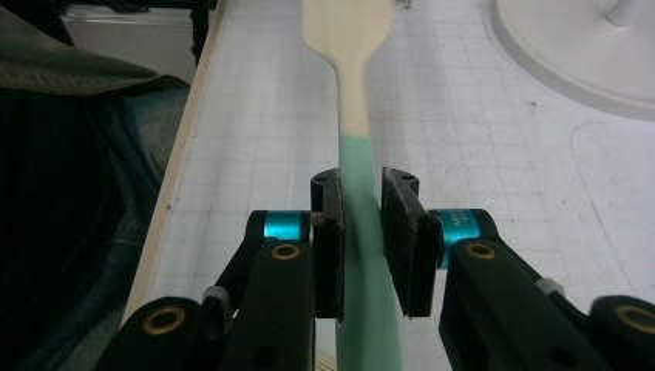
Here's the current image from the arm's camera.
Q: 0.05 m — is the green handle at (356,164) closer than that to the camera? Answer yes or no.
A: no
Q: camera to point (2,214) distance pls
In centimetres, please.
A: 22
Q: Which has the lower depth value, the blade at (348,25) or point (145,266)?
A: blade at (348,25)
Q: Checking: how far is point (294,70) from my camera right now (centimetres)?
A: 27
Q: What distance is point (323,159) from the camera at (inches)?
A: 9
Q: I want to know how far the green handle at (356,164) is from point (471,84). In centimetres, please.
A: 21
